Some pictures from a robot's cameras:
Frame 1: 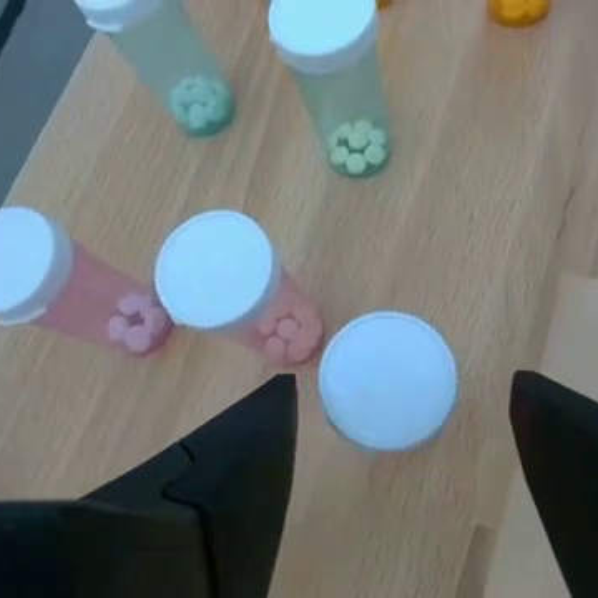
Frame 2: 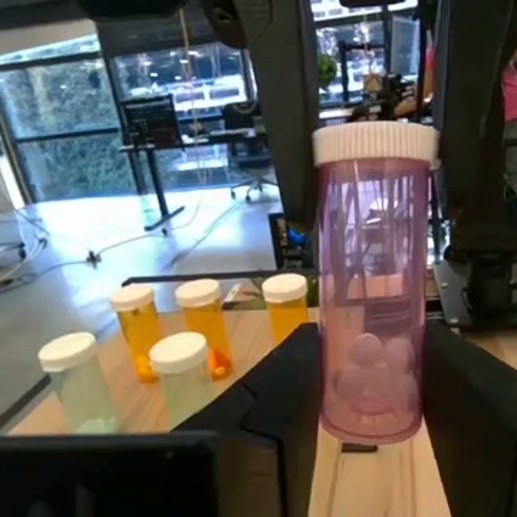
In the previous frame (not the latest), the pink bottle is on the left.
